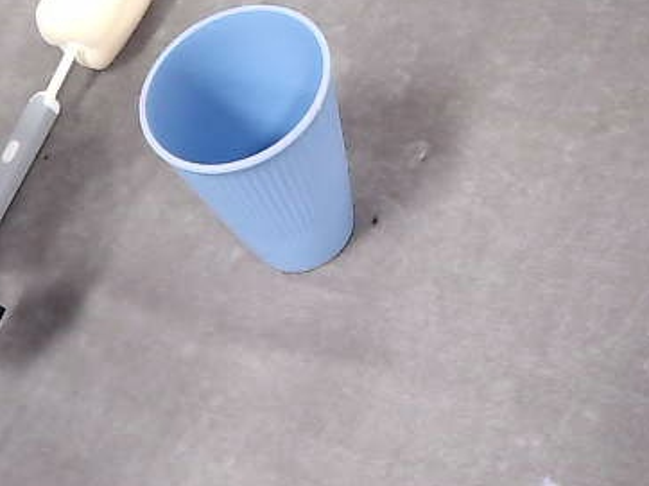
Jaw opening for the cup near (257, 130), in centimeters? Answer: Somewhere near 7.6 cm.
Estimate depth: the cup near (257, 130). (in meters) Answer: The camera is 0.403 m from the cup near (257, 130).
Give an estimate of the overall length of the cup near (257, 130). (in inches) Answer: 4.5 in.
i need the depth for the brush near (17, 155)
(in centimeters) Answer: Estimated at 48.8 cm.
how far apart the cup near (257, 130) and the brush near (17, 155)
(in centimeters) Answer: roughly 16.9 cm
